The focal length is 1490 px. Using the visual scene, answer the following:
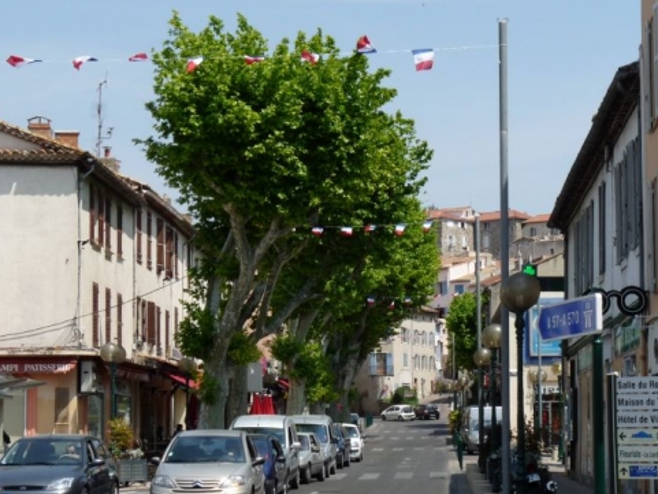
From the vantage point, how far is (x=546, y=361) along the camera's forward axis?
72.1 m

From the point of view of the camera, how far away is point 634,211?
26.9 meters

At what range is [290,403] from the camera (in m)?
69.3

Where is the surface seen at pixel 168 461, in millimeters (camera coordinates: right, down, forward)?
(-2769, 3716, 25862)

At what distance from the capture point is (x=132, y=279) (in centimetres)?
5437

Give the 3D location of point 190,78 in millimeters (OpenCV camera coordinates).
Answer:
(-3671, -4472, 39963)

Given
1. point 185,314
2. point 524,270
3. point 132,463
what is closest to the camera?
point 524,270

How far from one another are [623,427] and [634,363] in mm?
11862

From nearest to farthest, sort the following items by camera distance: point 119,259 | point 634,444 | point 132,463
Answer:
point 634,444 → point 132,463 → point 119,259

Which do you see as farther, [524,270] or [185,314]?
[185,314]

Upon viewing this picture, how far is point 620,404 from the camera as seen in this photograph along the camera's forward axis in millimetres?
15482

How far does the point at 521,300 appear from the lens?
1962cm

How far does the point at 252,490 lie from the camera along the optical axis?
84.2 ft

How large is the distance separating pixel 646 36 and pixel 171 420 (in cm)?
4274

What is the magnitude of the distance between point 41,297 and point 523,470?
2794 centimetres

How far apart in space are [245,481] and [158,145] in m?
17.4

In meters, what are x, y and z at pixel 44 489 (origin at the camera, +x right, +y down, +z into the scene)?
(-4.68, 3.98, 24.62)

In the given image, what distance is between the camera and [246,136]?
39.5 metres

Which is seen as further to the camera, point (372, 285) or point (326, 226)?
point (372, 285)

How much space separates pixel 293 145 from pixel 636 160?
48.0 feet

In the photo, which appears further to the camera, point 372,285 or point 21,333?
point 372,285

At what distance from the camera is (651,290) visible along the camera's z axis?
965 inches

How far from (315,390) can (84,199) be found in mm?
22906
